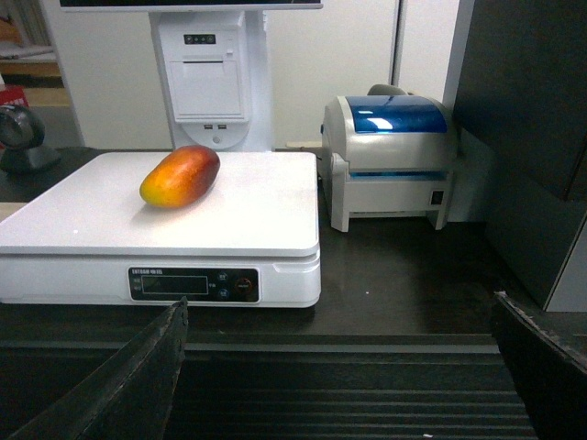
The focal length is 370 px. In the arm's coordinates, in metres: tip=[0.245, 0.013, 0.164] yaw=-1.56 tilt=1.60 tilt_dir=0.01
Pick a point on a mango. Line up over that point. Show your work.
Mango: at (181, 177)
Spot straight below the gripper: below the picture
Error right in the picture ≈ -0.144 m
Error up in the picture ≈ 0.303 m
Picture right, in the arm's axes = (cos(yaw), sin(yaw)) = (cos(-1.56), sin(-1.56)) = (0.011, -1.000)
Picture up, in the arm's axes = (-sin(yaw), cos(yaw)) = (1.000, 0.011)
Move = error right × picture right + error up × picture up = -0.144 × (0.011, -1.000) + 0.303 × (1.000, 0.011) = (0.301, 0.147) m
Target = tip + move = (0.245, 0.013) + (0.301, 0.147) = (0.546, 0.160) m
Length of the move = √(0.301² + 0.147²) = 0.335 m
Lined up to begin with (within 0.02 m)? 0.335 ≥ 0.02, so no
